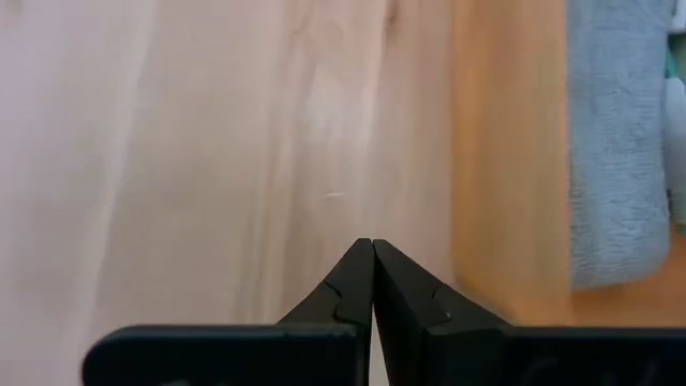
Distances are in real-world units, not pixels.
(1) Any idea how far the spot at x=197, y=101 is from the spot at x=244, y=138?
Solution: Just about 0.9 in.
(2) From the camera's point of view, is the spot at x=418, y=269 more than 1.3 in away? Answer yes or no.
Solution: yes
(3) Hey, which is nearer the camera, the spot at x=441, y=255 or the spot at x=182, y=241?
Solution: It's the spot at x=182, y=241.
